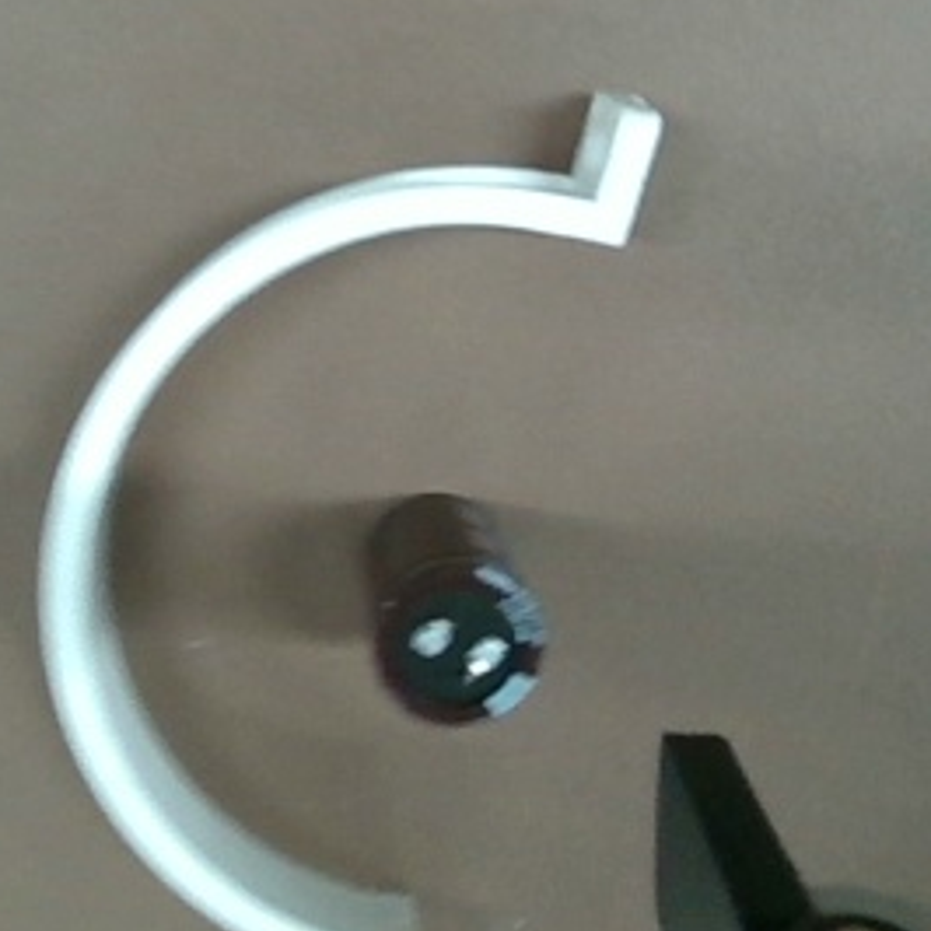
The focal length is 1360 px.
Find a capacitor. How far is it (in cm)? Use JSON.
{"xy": [456, 610], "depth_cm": 22.9}
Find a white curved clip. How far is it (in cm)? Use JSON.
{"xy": [323, 925], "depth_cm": 26.7}
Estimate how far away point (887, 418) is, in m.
0.277
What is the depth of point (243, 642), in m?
0.277
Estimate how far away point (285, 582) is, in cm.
27.5
